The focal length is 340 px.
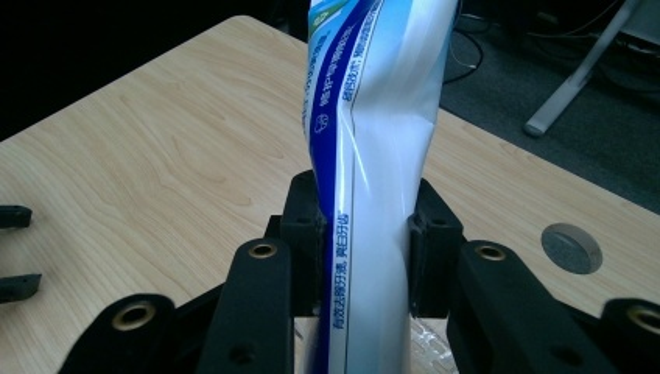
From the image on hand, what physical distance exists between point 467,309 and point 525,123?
1.416 m

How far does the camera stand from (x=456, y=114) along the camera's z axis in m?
1.313

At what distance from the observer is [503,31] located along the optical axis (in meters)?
1.582

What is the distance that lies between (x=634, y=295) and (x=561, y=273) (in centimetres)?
5.4

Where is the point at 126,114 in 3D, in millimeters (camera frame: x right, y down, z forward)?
(-251, -89, 417)

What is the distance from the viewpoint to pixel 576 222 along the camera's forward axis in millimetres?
313

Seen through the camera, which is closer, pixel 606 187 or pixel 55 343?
pixel 55 343

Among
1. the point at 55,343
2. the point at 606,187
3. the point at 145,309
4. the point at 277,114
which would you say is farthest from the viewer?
the point at 606,187

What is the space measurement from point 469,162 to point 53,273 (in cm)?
41.2

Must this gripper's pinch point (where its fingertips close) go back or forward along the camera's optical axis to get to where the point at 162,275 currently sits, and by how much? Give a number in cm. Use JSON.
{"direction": "forward", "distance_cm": 18.3}

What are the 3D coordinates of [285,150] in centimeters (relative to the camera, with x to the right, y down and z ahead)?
(-4.8, -4.0, 37.4)

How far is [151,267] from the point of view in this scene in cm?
30.0

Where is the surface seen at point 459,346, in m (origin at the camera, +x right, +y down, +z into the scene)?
(0.028, 0.034, 0.072)

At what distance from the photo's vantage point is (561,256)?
29.9 cm

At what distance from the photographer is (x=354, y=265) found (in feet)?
0.265

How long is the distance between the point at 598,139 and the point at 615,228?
1.176 m

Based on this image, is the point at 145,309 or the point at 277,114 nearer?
the point at 145,309

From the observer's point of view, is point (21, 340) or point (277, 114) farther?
point (277, 114)

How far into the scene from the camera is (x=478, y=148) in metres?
0.368

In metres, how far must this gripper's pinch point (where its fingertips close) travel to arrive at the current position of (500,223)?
0.253

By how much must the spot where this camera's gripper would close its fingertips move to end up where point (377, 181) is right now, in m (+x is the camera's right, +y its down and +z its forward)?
(0.003, -0.008, -0.029)

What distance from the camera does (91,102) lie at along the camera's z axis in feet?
1.422

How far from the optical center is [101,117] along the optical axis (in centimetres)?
41.5

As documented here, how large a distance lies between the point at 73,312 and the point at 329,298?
0.991 ft

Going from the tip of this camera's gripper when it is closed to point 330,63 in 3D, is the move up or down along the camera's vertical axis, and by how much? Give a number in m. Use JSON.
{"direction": "up", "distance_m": 0.039}

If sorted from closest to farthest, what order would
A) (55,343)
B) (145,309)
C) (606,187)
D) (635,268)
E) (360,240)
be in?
1. (145,309)
2. (360,240)
3. (55,343)
4. (635,268)
5. (606,187)

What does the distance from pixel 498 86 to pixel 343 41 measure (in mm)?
1531
